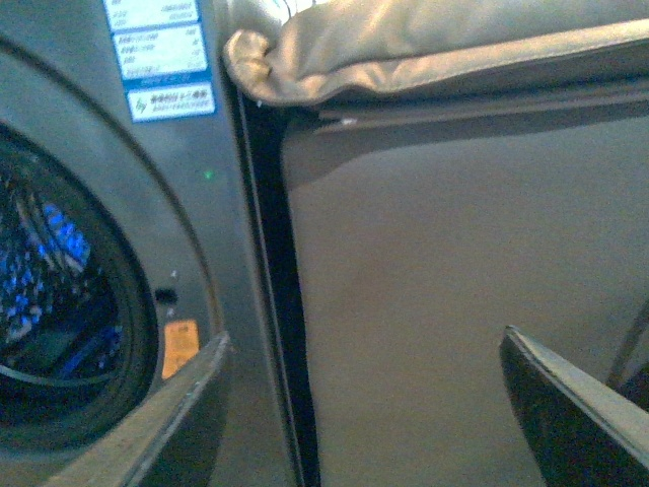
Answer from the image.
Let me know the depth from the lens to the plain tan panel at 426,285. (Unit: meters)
~0.366 m.
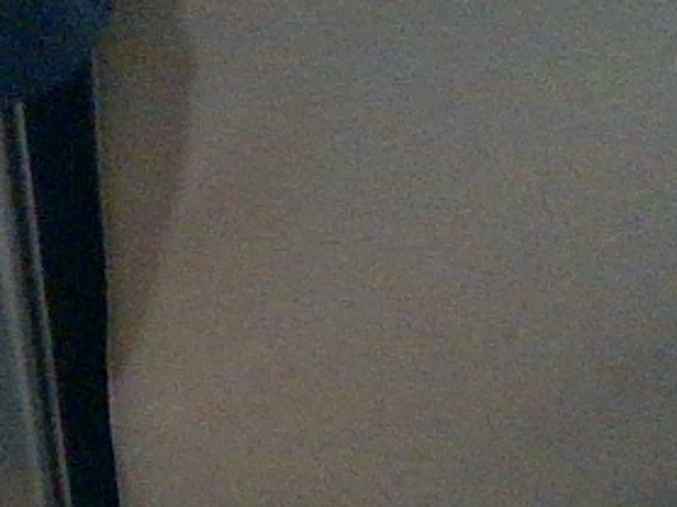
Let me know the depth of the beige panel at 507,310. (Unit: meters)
~0.414 m.
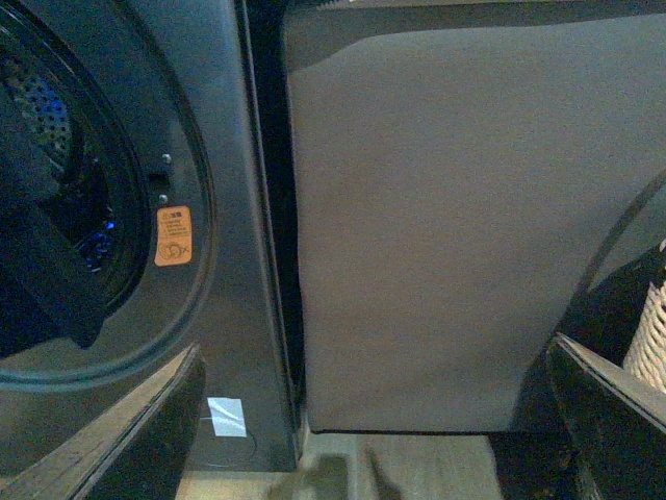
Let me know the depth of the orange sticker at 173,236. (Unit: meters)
~0.405 m.
